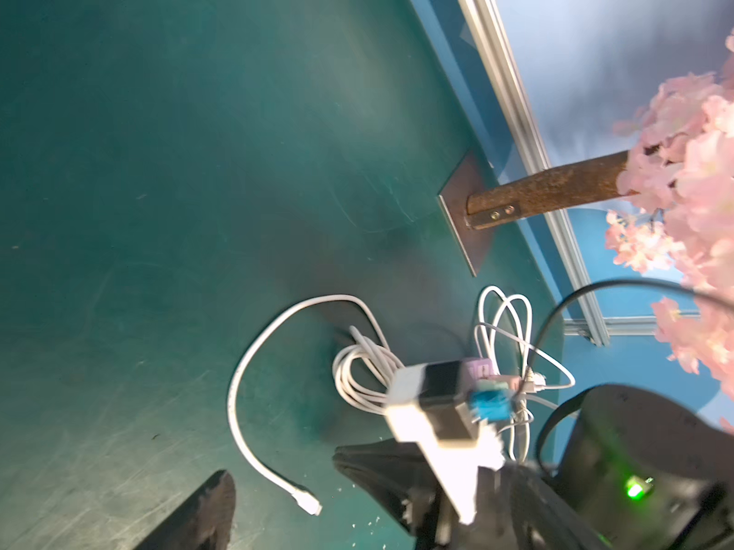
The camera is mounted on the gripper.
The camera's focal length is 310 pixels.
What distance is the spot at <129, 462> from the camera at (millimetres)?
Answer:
172 millimetres
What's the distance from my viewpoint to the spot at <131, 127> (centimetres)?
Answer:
19.4 centimetres
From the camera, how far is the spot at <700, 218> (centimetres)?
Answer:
20.6 centimetres
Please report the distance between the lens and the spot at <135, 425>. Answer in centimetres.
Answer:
17.6 centimetres
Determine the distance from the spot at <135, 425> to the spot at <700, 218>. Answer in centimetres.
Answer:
37.9 centimetres
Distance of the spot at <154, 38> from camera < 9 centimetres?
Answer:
No
